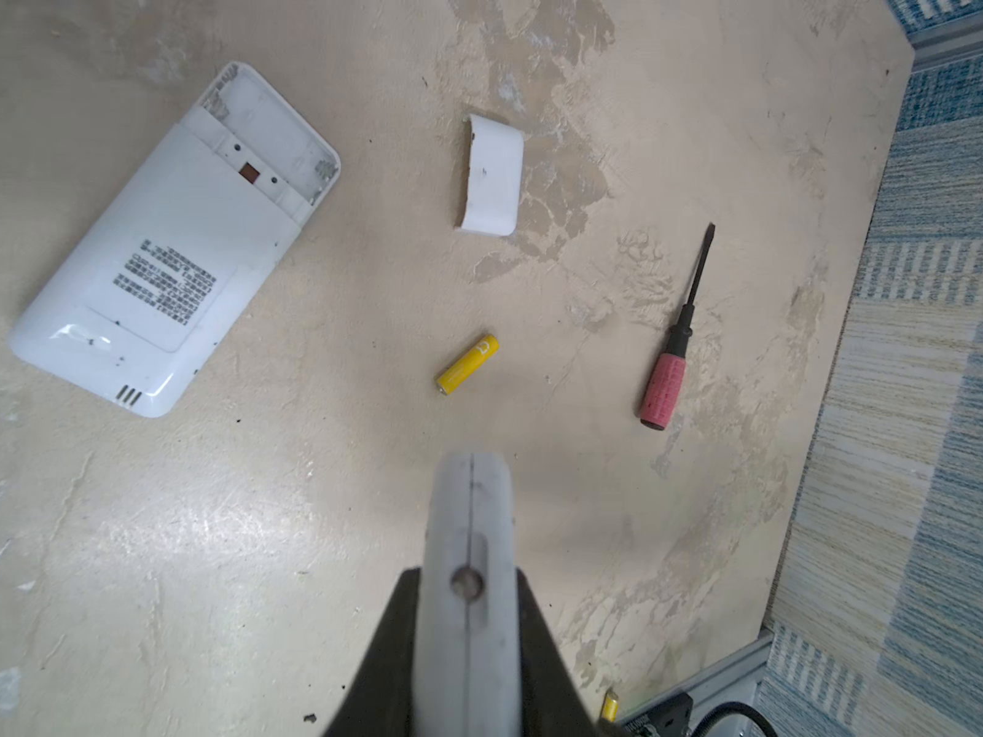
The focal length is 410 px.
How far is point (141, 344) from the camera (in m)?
0.153
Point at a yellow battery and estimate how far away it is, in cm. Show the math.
Location: (481, 351)
Edges: (439, 390), (496, 338)
Span in the image = √((496 - 439)² + (390 - 338)²) = 77 px
Real span ≈ 4.4 cm
Depth = focal length × real span / span in the image = 410 × 4.4 / 77 = 23.4 cm
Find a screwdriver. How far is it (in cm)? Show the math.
Location: (665, 382)
Edges: (651, 427), (714, 232)
Span in the image = √((714 - 651)² + (427 - 232)²) = 205 px
Real span ≈ 16.1 cm
Depth = focal length × real span / span in the image = 410 × 16.1 / 205 = 32.2 cm
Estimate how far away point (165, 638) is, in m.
0.191
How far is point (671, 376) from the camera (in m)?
0.320
